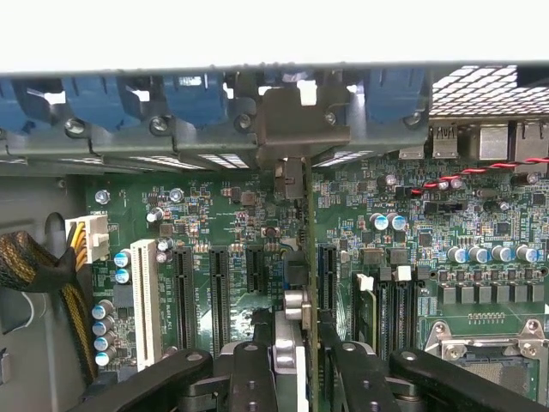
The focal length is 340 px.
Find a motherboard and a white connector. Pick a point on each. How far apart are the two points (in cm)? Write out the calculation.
Motherboard: pixel (435, 269), depth: about 19.5 cm
White connector: pixel (96, 223), depth: about 17.5 cm
Difference across the image: about 18.8 cm
Depth difference = 19.5 - 17.5 = 2.0 cm
Straight-line distance = sqrt(difference across the image^2 + depth difference^2) = sqrt(18.8^2 + 2.0^2) = 18.9 cm
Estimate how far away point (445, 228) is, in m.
0.194
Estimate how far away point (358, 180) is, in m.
0.191
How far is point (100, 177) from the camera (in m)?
0.188
